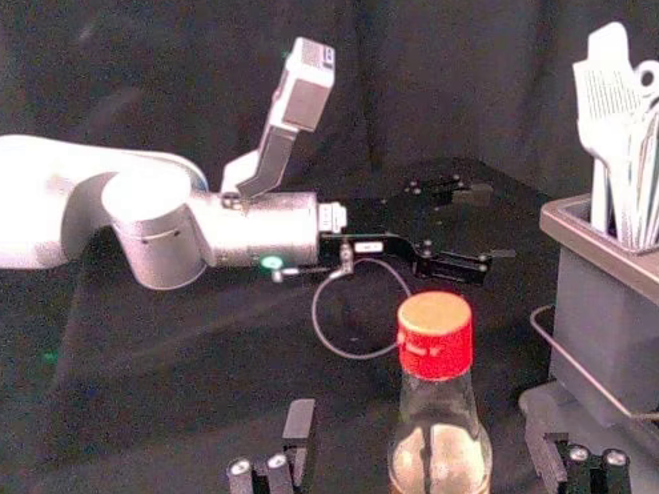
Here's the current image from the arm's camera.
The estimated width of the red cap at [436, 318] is 28 mm.
